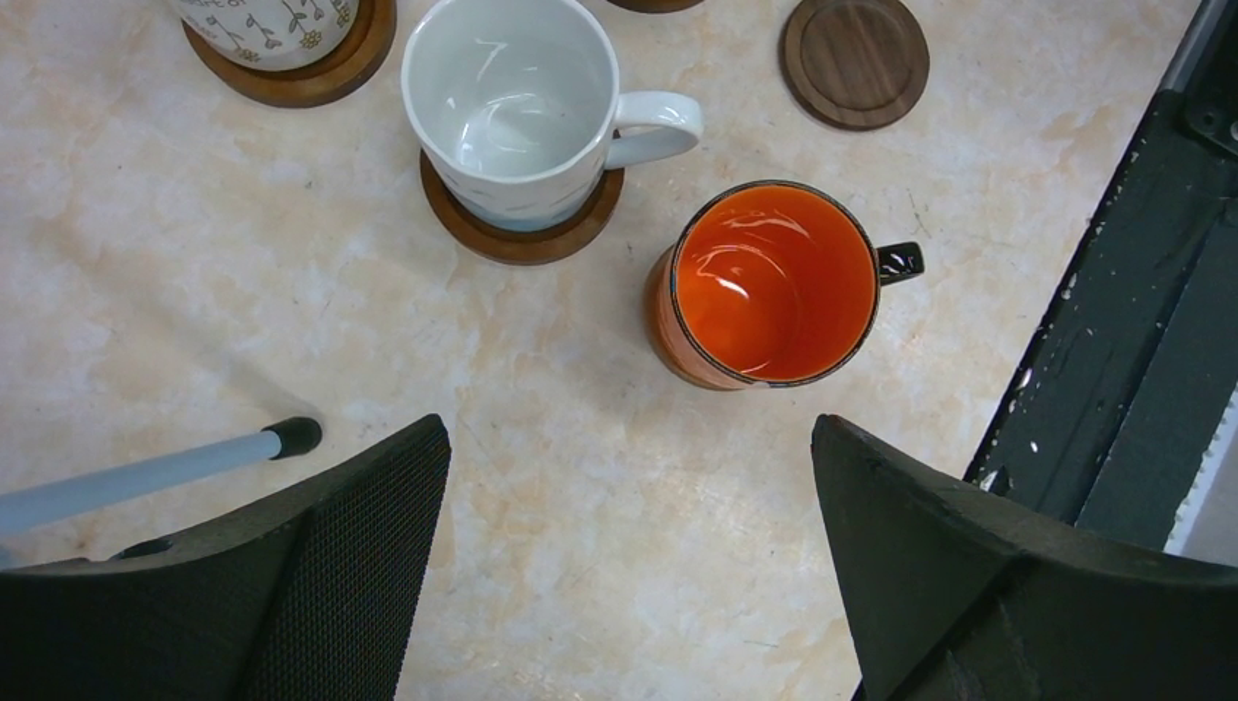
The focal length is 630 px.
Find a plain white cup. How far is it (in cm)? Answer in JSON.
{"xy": [517, 108], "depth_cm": 34.0}
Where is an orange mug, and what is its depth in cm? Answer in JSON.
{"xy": [771, 276], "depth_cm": 34.5}
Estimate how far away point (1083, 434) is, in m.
0.364
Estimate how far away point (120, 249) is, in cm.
32.7
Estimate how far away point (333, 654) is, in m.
0.091
